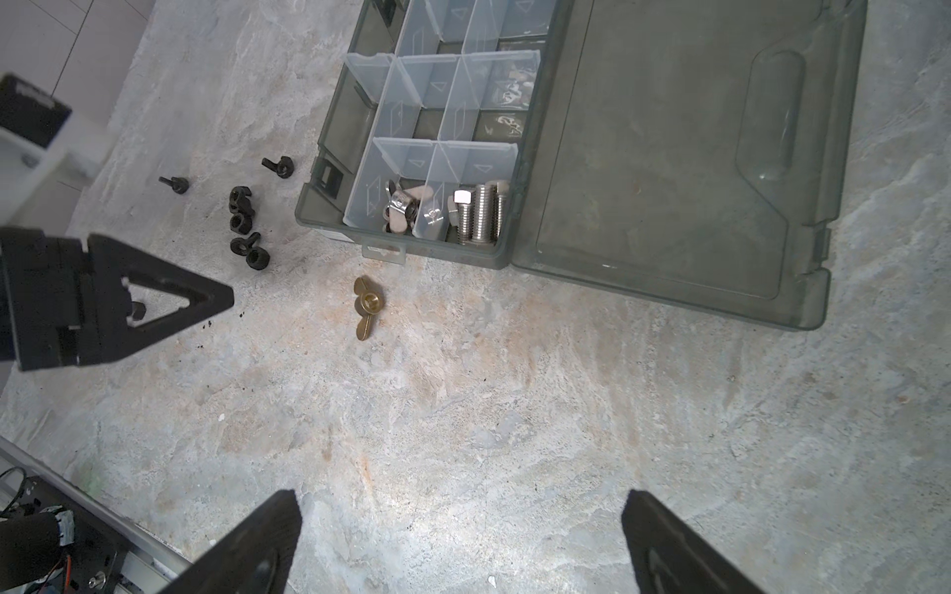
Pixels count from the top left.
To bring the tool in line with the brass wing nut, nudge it left.
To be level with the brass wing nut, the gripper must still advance 22.2 cm.
